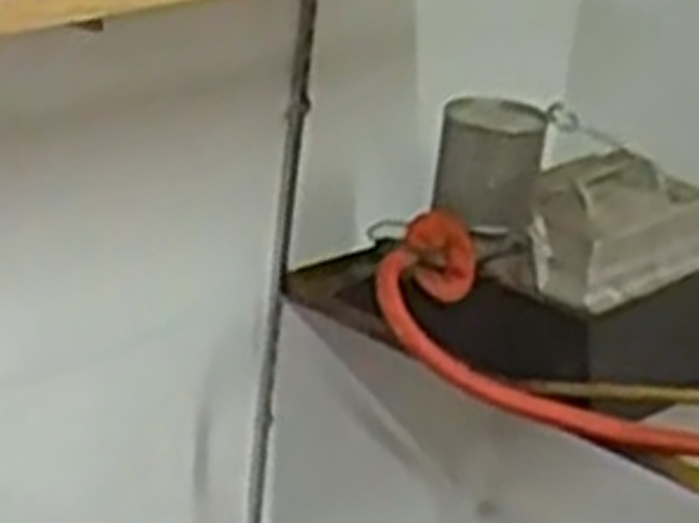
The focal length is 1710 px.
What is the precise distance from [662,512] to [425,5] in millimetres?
563

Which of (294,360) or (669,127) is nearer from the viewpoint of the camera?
(294,360)

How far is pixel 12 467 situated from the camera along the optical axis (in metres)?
1.477

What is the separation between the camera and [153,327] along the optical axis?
4.834ft

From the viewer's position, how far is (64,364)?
1460mm

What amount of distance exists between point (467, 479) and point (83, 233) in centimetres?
65.8

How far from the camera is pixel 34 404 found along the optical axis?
1.464 metres

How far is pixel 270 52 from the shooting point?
140.3cm

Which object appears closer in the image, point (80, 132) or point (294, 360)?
point (80, 132)

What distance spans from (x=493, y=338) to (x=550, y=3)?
1.391 ft

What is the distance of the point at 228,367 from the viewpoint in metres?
1.521

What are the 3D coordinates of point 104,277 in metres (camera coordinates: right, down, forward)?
(-0.207, 0.013, 1.439)

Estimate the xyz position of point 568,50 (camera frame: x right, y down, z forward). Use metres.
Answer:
(0.213, -0.206, 1.727)

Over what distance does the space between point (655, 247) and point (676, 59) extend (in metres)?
0.292

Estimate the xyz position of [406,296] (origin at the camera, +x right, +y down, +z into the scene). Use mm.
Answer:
(45, 28, 1356)

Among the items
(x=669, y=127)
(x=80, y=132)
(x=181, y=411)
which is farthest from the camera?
(x=669, y=127)

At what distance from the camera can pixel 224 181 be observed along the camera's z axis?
1.436 m

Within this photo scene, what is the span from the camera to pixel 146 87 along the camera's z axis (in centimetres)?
137.8

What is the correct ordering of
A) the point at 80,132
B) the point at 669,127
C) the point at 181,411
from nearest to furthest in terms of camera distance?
the point at 80,132
the point at 181,411
the point at 669,127

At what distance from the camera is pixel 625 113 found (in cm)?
175.6

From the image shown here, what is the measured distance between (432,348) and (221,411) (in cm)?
31.9

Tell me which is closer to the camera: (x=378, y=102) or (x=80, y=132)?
(x=80, y=132)

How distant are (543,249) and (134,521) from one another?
0.452 meters
